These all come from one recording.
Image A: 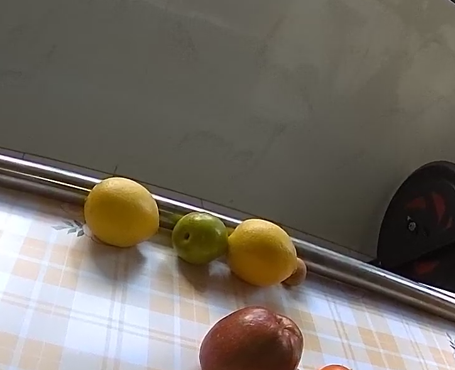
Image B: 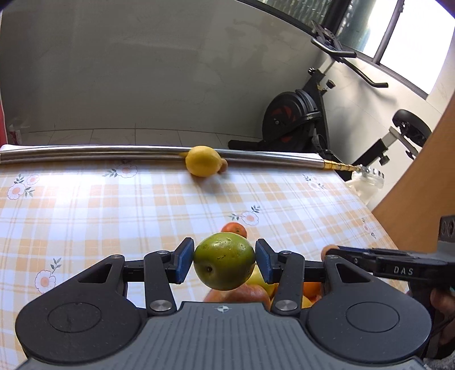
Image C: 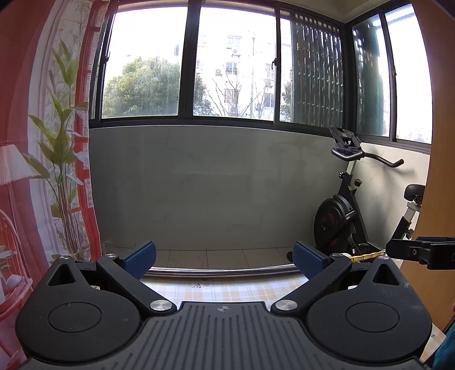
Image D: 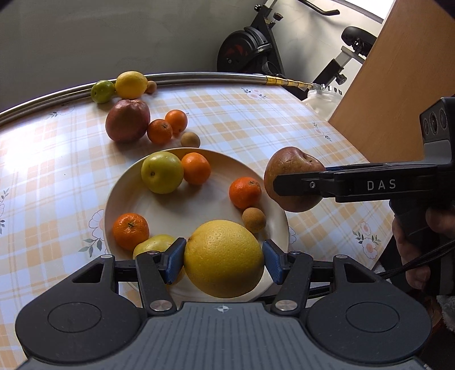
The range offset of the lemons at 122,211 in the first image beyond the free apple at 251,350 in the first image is 9 cm.
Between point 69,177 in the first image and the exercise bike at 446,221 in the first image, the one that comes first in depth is point 69,177 in the first image.
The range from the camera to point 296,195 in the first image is 162 cm.
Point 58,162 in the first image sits 146 cm from the camera.
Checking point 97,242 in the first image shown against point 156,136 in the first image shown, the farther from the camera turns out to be point 156,136 in the first image shown.
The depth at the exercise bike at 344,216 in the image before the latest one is 127 cm.
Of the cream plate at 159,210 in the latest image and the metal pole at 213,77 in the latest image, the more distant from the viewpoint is the metal pole.
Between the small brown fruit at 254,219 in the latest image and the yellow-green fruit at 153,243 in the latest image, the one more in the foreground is the yellow-green fruit.
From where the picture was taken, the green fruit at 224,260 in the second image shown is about 12 cm away.
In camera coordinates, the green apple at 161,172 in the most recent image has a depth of 22 cm.
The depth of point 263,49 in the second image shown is 119 cm.
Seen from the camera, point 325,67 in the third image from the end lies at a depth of 98 cm.
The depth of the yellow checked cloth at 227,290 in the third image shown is 59 cm.
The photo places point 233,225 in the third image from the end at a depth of 29 cm.
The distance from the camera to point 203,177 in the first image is 155 cm.
